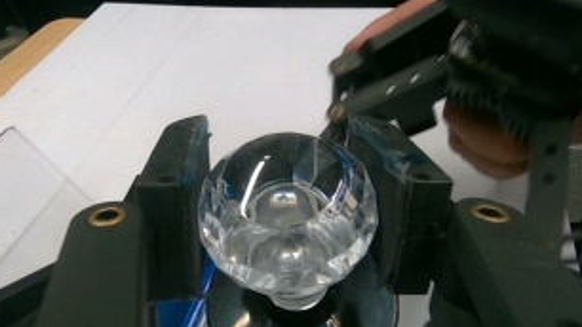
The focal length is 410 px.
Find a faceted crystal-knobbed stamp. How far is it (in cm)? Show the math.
Position in the image: (288, 204)
Endpoints: (228, 272), (346, 154)
Apparent span = √((346 - 228)² + (272 - 154)²) = 167 px
True span ≈ 3.5 cm
Depth = focal length × true span / apparent span = 410 × 3.5 / 167 = 8.6 cm
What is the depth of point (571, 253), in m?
0.131
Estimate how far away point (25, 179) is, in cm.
23.4
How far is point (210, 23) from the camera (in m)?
0.476
